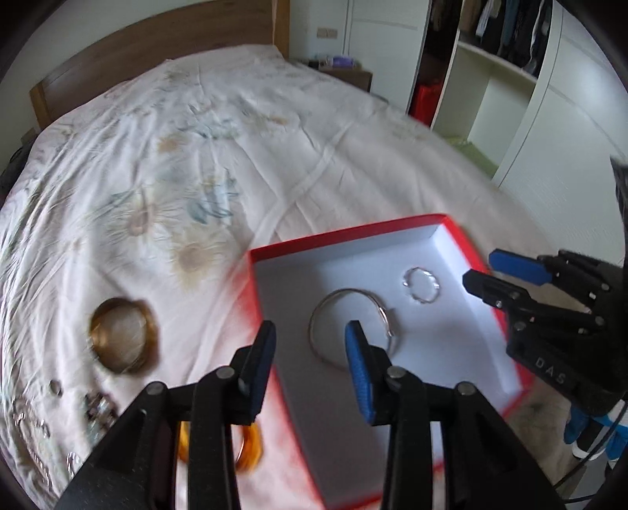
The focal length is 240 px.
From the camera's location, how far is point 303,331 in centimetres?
18.8

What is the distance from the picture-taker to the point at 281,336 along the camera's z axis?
0.18 metres

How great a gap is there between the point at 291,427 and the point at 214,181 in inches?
11.00

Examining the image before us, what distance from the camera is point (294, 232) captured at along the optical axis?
0.23 m

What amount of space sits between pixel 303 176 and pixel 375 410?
26.6 cm

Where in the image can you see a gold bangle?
(121, 339)

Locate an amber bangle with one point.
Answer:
(249, 445)

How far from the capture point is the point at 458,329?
0.643ft

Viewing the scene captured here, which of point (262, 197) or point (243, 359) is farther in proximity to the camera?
point (262, 197)

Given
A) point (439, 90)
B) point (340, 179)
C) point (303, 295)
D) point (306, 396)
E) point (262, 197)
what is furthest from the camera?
point (439, 90)

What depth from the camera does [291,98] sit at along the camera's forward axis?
487 millimetres

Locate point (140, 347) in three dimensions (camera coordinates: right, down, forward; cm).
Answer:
(-15.5, 7.6, 17.0)

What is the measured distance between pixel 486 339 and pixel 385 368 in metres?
0.19

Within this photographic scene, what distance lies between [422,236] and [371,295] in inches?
3.71

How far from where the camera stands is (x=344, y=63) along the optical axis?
1.23 metres

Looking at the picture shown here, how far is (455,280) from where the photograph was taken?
224 mm

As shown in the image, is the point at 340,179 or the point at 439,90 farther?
the point at 439,90

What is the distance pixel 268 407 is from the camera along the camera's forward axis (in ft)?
0.50

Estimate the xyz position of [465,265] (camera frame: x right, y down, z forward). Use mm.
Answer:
(159, 1, 212)
